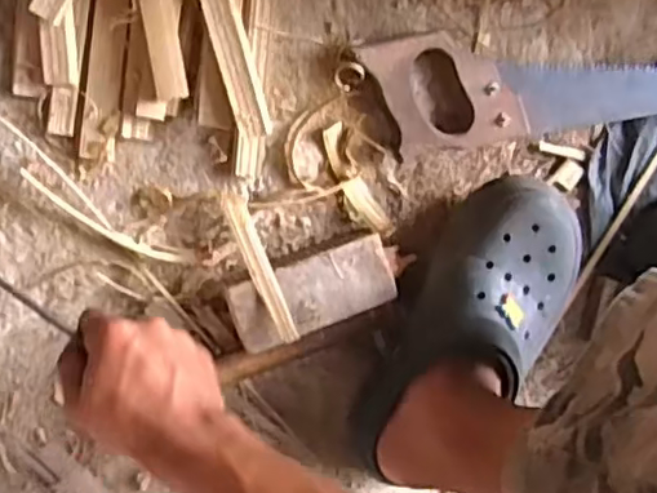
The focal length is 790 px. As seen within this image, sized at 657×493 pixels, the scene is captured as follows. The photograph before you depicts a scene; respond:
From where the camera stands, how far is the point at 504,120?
636 millimetres

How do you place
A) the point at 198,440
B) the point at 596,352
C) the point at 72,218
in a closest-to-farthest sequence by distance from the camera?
1. the point at 198,440
2. the point at 596,352
3. the point at 72,218

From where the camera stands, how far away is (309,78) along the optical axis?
60.8 centimetres

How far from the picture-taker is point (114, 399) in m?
0.461

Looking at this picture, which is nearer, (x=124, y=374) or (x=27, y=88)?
(x=124, y=374)

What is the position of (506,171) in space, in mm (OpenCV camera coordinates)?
(153, -65, 685)

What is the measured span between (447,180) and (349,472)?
0.265 meters

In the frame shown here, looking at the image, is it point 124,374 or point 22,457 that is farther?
point 22,457

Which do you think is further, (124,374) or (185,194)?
(185,194)

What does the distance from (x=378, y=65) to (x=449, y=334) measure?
0.213 m

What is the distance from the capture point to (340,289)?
62.7 centimetres

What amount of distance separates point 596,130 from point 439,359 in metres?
0.252

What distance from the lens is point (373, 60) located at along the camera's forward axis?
59.7 centimetres

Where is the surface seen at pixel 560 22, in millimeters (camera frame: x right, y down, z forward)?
(190, -183, 651)

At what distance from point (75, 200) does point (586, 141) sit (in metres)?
0.429

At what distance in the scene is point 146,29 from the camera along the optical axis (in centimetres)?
55.6

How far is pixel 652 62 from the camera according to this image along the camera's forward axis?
0.687m

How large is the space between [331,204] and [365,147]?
0.056m

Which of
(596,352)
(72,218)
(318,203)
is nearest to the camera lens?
(596,352)

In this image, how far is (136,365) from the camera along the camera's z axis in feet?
1.530

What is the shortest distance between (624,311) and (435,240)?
0.616 ft

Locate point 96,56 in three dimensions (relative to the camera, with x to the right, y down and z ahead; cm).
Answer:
(-16.7, -13.7, 56.5)

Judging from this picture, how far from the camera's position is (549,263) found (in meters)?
0.634
